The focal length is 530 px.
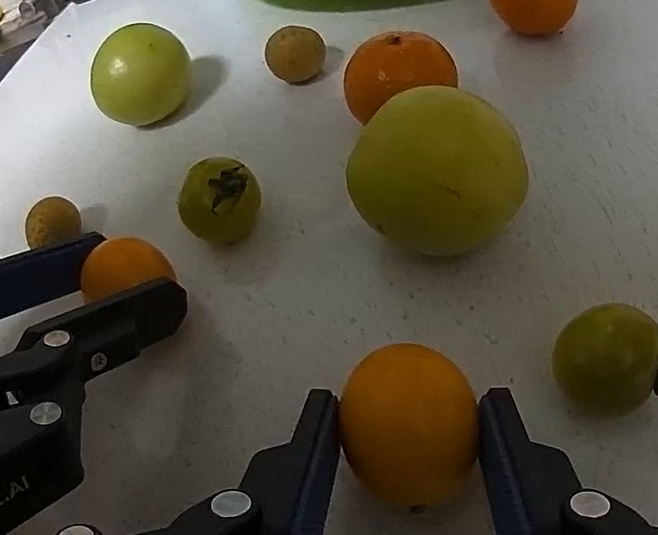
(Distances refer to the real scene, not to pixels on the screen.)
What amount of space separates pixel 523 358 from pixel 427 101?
0.246 ft

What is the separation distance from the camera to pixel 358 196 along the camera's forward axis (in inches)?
5.85

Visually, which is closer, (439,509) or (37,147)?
(439,509)

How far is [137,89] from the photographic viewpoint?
0.726 feet

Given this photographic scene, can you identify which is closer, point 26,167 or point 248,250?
point 248,250

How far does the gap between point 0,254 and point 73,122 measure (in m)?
0.09

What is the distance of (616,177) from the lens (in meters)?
0.16

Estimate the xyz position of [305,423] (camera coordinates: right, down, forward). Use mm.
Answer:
(-5, 32, 106)

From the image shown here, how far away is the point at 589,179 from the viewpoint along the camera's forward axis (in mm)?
165

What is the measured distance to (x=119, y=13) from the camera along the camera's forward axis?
0.37 metres

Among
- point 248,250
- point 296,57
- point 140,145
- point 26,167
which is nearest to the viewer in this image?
point 248,250

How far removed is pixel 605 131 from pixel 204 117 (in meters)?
0.18

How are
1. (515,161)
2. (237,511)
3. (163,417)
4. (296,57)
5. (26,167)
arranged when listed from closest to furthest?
1. (237,511)
2. (515,161)
3. (163,417)
4. (296,57)
5. (26,167)

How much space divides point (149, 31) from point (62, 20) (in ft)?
0.92

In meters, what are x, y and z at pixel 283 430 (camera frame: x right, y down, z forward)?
(-0.013, 0.046, 0.145)

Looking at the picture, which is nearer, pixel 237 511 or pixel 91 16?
pixel 237 511

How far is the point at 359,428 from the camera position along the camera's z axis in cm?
10.9

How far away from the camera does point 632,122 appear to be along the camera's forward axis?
17.4 centimetres

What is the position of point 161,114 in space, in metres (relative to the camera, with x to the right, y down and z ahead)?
(-0.081, -0.071, 0.236)

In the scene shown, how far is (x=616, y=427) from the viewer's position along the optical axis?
0.12m

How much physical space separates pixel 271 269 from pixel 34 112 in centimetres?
24.6

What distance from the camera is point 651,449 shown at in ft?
0.37

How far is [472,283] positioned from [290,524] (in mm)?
99
